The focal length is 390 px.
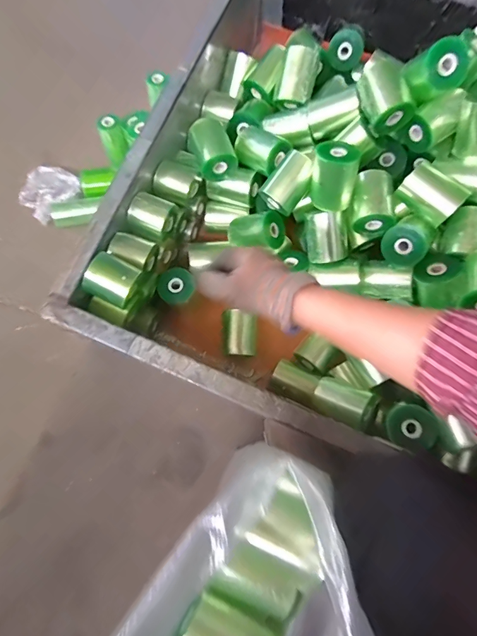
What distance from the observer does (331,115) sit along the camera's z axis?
26.28 inches

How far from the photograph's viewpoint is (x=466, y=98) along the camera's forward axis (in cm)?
57.6

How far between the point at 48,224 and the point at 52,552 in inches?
24.12

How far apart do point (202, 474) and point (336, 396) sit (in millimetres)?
261

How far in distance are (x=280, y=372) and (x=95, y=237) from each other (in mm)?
374

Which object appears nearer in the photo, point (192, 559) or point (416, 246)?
point (192, 559)

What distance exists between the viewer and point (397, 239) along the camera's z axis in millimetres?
598

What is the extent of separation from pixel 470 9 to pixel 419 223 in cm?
40.2

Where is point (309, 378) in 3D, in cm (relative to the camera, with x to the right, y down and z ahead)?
(12.2, 10.4, 66.9)

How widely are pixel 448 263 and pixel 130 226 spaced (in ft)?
1.68

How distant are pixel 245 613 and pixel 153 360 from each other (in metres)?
0.30

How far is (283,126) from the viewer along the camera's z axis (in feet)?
2.28

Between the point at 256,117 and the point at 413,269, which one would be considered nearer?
the point at 413,269

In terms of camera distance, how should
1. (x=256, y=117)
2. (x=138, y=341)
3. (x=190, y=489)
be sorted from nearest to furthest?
1. (x=138, y=341)
2. (x=190, y=489)
3. (x=256, y=117)

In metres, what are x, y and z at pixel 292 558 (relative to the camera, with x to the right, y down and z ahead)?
(0.046, 0.207, 0.337)

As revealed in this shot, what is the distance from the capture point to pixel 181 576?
0.25 meters

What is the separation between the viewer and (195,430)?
0.68 m

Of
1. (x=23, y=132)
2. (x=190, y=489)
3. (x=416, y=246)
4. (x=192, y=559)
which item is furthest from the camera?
(x=23, y=132)

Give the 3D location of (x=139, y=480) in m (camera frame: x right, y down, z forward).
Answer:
(-0.168, 0.276, 0.662)

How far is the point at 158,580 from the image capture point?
24.5cm

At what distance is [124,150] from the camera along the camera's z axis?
0.79 m

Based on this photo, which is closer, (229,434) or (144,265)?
(144,265)

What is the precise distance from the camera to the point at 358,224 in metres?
0.62
